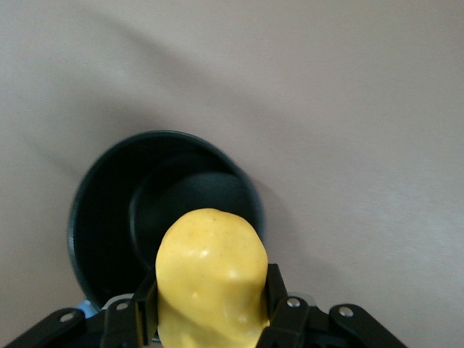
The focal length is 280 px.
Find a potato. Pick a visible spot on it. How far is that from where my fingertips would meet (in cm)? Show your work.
Where the fingertips would meet: at (215, 277), depth ≈ 16.4 cm
Potato: at (210, 277), depth ≈ 12.3 cm
Ahead = object depth − fingertip depth = 12.3 − 16.4 = -4.1 cm
Right of the fingertips ≈ 0.1 cm
Down from the fingertips ≈ -1.5 cm
Straight-line distance = √(ahead² + right² + down²) = √((-4.1)² + 0.1² + (-1.5)²) = 4.4 cm
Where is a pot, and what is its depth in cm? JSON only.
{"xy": [115, 218], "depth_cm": 29.3}
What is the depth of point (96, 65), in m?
0.338
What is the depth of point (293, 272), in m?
0.281
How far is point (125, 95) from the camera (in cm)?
32.7
